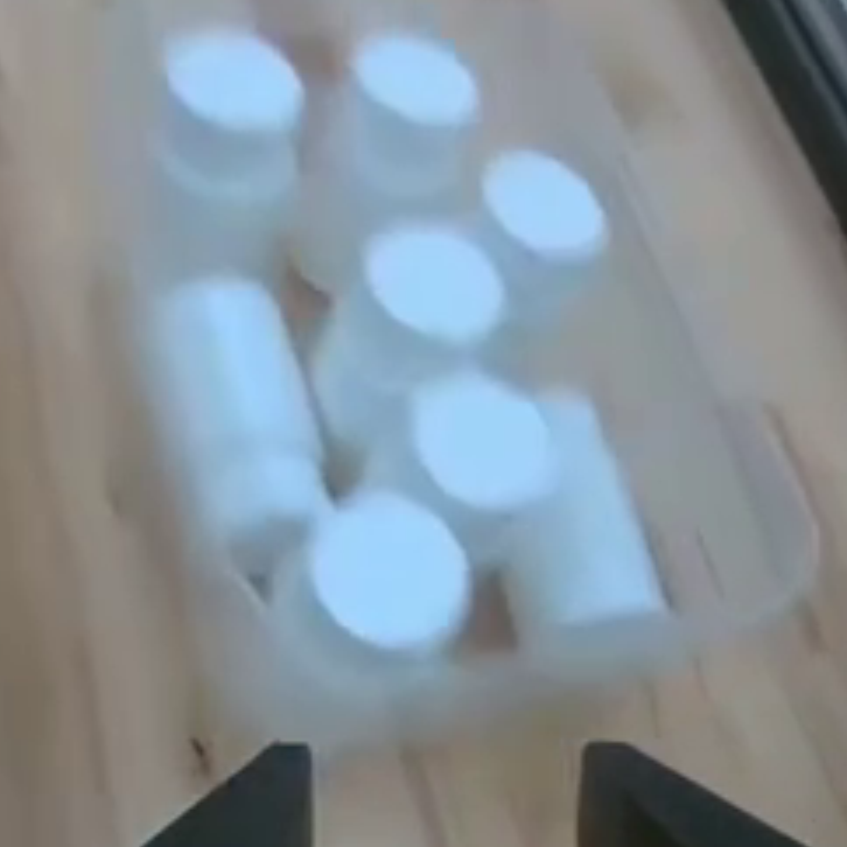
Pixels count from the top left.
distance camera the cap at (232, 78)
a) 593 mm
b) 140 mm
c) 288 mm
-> c
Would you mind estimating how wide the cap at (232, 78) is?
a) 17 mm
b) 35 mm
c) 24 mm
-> b
